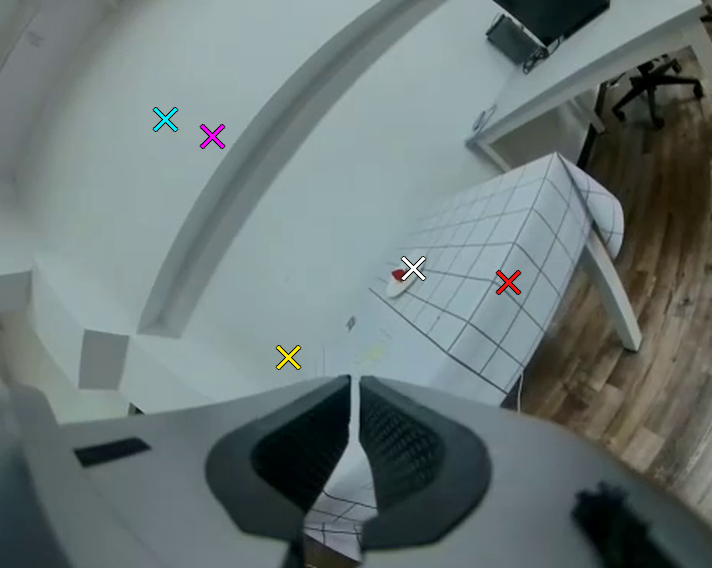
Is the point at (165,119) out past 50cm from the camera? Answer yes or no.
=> yes
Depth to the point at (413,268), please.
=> 57.2cm
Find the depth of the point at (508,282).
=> 28.8cm
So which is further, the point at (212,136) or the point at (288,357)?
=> the point at (288,357)
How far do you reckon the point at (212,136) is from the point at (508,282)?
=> 99.4cm
